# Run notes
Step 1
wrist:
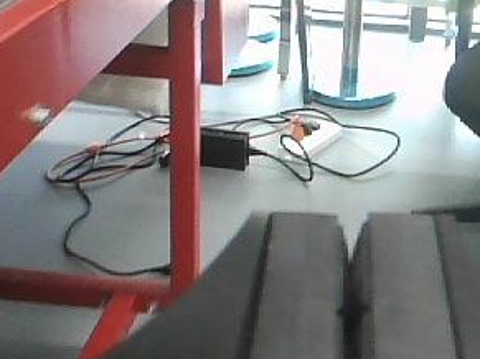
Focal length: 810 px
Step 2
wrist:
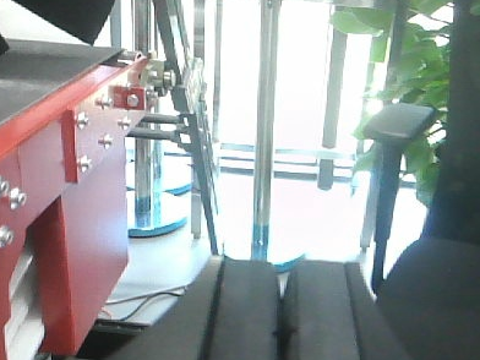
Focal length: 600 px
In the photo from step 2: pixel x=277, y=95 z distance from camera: 1.65 metres.
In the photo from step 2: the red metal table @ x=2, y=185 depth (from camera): 0.52 metres.
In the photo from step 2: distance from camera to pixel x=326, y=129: 2.23 metres.
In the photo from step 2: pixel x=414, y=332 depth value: 0.81 metres.
